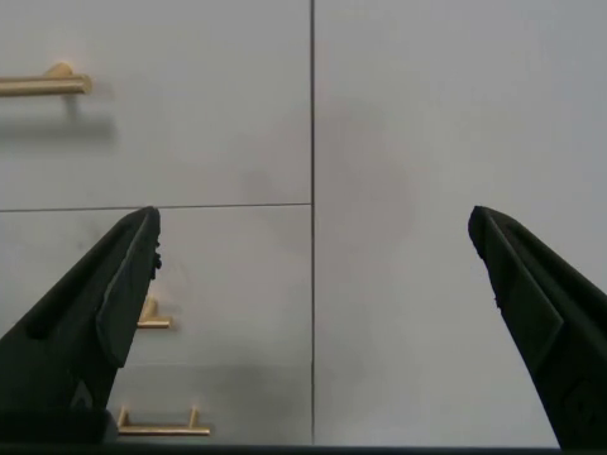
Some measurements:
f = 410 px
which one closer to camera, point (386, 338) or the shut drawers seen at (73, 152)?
the shut drawers seen at (73, 152)
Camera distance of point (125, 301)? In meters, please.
0.093 meters
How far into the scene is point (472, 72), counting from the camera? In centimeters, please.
29.0 centimeters
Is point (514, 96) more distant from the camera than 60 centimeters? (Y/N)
N
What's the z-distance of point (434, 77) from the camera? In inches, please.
11.4 inches
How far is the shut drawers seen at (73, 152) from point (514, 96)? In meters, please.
0.327 meters
